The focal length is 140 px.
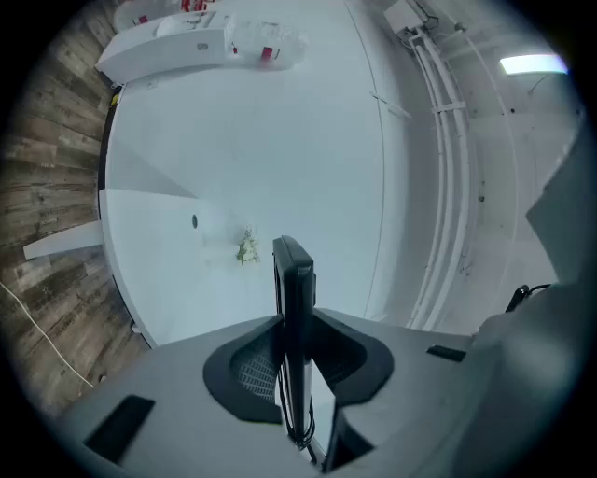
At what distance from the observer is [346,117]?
33.87 inches

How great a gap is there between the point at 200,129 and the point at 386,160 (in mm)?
1470

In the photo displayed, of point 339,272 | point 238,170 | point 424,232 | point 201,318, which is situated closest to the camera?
point 201,318

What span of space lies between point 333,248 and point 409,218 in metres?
1.151

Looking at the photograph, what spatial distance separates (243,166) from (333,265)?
956mm

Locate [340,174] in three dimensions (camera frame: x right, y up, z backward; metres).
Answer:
(0.305, 0.479, -0.956)

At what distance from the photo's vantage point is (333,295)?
121.2 centimetres

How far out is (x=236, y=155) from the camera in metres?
0.689

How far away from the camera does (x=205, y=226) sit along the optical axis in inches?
28.11

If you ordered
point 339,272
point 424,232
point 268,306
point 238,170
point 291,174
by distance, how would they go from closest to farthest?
point 238,170
point 291,174
point 268,306
point 339,272
point 424,232

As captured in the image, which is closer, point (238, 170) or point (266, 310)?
point (238, 170)

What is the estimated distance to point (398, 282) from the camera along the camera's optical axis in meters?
1.641

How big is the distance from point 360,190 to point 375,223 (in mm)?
355

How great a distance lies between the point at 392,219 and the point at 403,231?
311 mm

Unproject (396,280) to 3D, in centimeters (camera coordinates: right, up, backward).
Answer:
(129.9, -54.9, -161.8)

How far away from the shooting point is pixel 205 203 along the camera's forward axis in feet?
2.261

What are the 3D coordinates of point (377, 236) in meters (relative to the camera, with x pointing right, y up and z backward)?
(0.750, 0.026, -1.253)

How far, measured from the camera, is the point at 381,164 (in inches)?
42.75

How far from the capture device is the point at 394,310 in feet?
5.581

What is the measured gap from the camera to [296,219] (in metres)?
0.911

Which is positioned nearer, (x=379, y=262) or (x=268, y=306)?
(x=268, y=306)

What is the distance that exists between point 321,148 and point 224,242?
34.32 inches

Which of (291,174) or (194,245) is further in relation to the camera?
(291,174)
